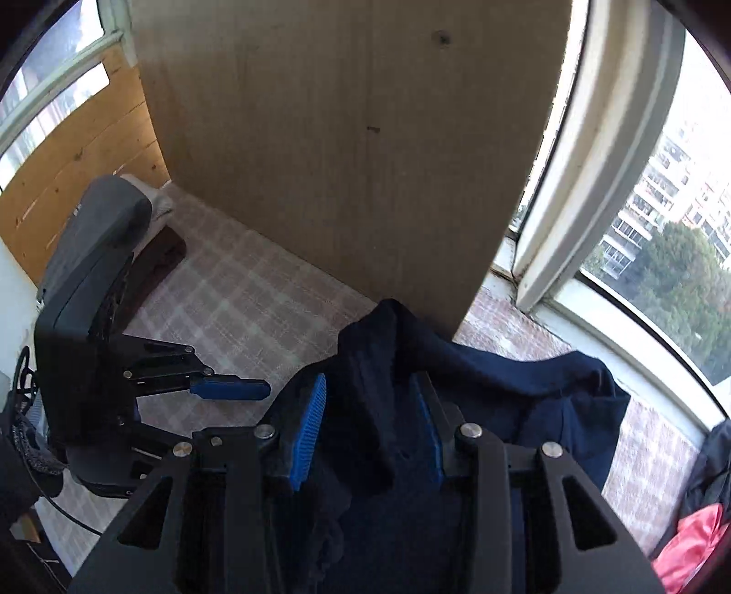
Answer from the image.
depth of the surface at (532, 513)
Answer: 4.7 centimeters.
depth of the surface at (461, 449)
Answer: 6.7 centimeters.
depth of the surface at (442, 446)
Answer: 6.9 centimeters.
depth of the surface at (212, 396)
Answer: 15.6 centimeters.
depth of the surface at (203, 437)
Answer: 6.5 centimeters.
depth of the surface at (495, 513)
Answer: 4.1 centimeters.
